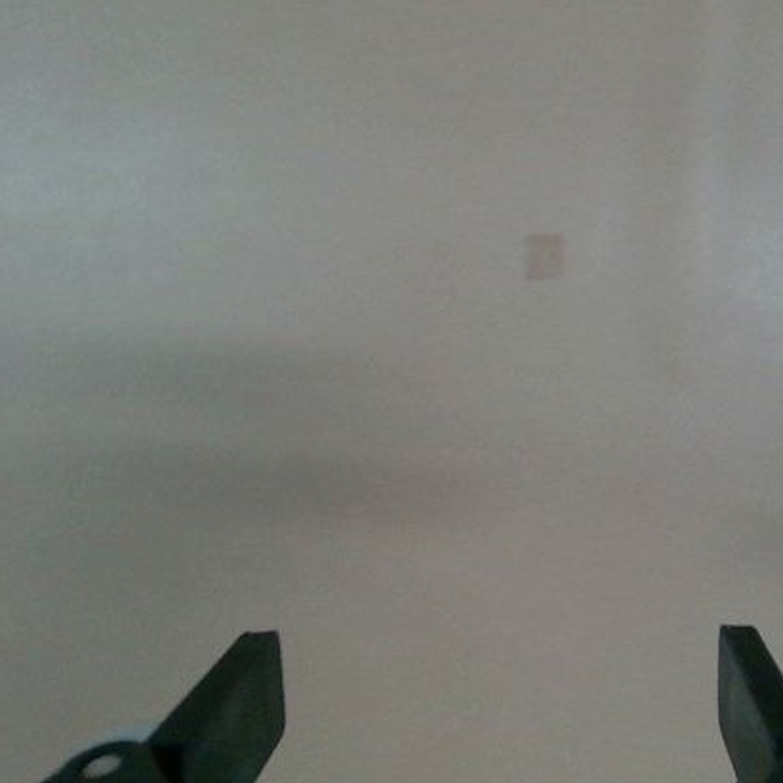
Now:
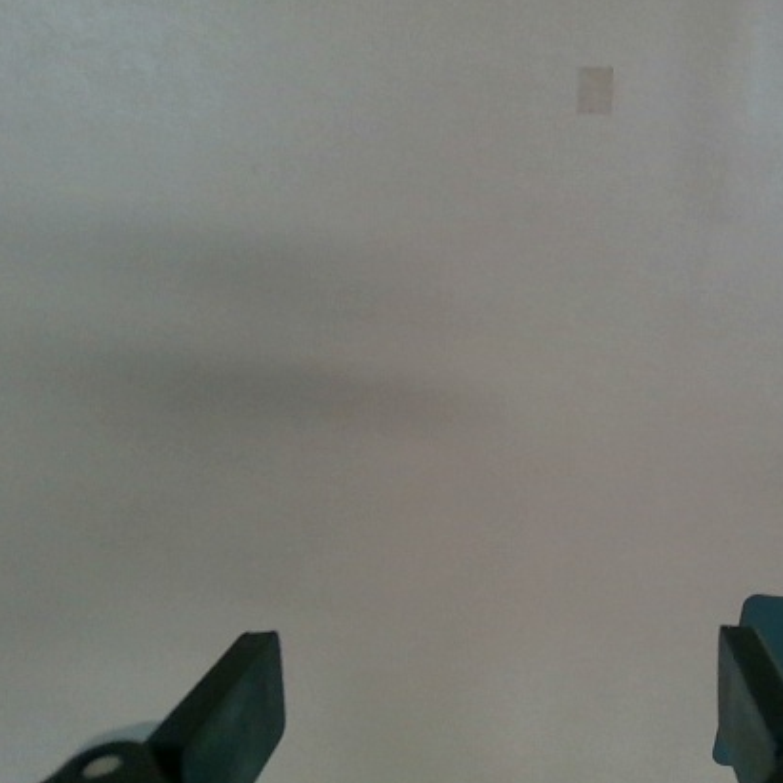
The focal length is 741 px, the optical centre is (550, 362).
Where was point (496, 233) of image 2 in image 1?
[448, 400]
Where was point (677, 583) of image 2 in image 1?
[656, 770]
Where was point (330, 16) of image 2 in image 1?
[277, 192]
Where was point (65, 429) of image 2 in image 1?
out of view
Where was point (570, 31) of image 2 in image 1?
[518, 201]
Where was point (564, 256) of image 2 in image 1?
[520, 421]
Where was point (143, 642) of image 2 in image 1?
out of view
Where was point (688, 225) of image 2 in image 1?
[646, 386]
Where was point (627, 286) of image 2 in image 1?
[586, 451]
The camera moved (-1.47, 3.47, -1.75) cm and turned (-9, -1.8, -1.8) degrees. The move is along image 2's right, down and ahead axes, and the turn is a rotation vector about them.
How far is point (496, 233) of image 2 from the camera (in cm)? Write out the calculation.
Match in image 1: (448, 400)
Lens distortion: small
Without the rotation = (448, 400) rotated by (9, 1.8, 1.8) degrees = (472, 280)
Shift in y = 280 − 233 = 47 px
Pixels from centre = 280 − 362 = -82 px
Depth = (focal length × move down − pixels from centre × move ahead) ÷ shift = (741 × 3.47 − (-82) × (-1.75)) ÷ 47 = (2571.27 − 143.5) ÷ 47 = 2427.77 ÷ 47 = 51.7 cm
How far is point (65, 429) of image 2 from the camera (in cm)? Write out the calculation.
Match in image 1: out of view, so can't triangulate
Depth ≈ 54.5 cm
